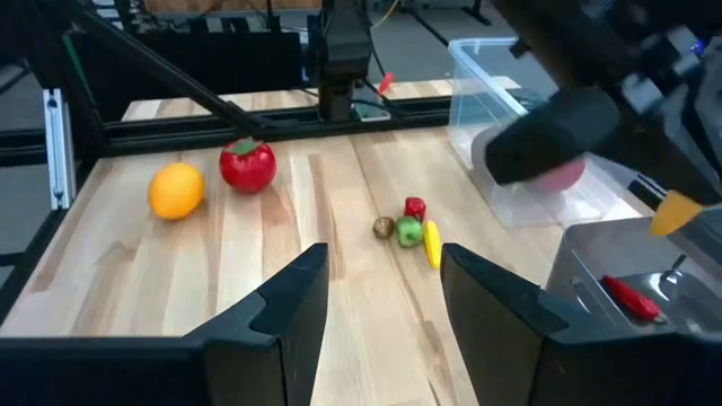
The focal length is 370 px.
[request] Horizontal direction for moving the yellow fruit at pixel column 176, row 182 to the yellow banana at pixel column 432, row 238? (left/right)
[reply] right
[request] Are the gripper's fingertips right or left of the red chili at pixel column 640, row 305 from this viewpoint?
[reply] left
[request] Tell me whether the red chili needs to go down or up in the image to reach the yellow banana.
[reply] up
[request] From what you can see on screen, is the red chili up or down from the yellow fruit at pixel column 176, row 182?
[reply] down
